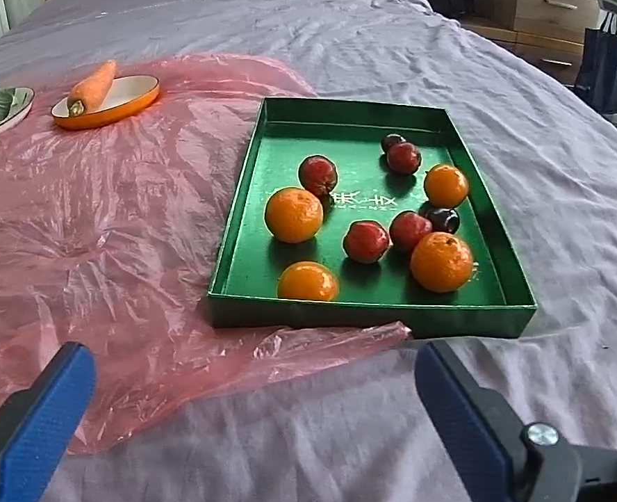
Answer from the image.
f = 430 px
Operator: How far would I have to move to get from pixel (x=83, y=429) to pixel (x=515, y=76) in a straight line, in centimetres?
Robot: 76.8 cm
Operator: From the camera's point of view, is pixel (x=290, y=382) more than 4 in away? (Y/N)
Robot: Y
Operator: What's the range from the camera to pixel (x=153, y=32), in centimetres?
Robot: 85.9 cm
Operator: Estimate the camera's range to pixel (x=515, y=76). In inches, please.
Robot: 25.1 in
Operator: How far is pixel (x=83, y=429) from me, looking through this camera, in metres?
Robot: 0.208 m
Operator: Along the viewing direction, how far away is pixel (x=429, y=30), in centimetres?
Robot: 88.0 cm
